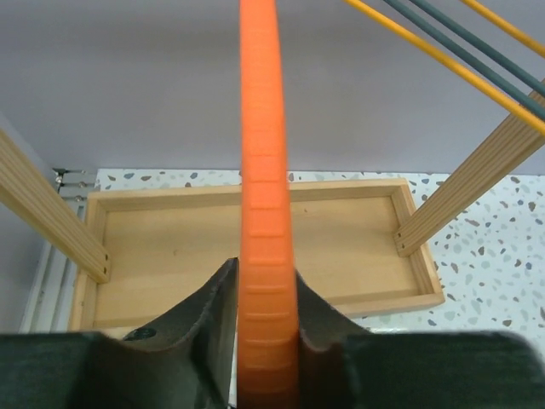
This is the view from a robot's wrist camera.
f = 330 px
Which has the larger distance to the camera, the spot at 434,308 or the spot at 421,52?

That's the spot at 434,308.

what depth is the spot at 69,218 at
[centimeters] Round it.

41 cm.

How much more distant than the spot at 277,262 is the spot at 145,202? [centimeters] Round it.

by 51 cm

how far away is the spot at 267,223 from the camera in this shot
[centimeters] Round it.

7 cm, roughly.

